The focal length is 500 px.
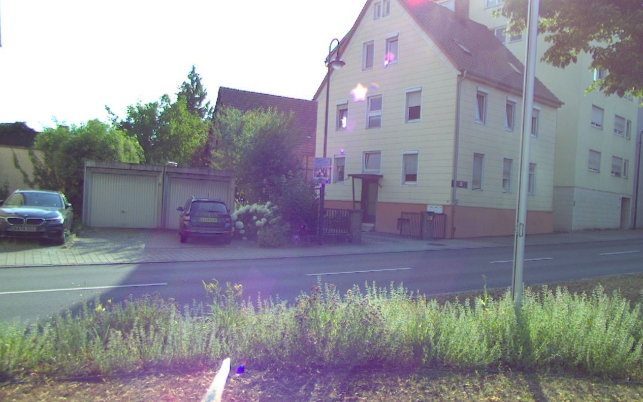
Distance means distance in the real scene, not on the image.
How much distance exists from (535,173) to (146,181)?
19603 mm

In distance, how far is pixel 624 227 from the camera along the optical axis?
32.9 meters

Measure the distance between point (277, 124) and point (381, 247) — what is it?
21.8ft

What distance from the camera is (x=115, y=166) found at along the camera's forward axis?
1979 centimetres

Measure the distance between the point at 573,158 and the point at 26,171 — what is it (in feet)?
94.4

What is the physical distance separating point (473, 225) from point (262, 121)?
10619 millimetres

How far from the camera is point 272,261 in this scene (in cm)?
1243

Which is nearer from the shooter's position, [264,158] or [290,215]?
[290,215]

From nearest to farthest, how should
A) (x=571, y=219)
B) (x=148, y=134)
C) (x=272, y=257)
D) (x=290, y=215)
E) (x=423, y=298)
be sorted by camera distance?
(x=423, y=298) → (x=272, y=257) → (x=290, y=215) → (x=571, y=219) → (x=148, y=134)

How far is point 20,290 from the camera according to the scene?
25.3 ft

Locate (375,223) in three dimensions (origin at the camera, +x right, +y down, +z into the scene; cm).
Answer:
(264, 110, 2494)

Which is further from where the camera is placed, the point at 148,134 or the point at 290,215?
the point at 148,134

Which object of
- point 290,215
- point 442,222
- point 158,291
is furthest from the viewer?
point 442,222

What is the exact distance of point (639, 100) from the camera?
8.82m

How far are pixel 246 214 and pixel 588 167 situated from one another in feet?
76.6

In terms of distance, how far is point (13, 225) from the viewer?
12984mm

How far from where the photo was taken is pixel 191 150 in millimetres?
40498

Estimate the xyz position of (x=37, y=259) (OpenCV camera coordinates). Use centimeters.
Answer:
(-651, 129, 1127)

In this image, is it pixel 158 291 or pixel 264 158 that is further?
pixel 264 158

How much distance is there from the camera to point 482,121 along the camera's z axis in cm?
2346

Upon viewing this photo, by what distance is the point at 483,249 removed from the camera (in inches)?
663

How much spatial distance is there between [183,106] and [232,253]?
3851cm

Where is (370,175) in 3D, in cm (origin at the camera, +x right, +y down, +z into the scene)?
(246, -125, 2562)
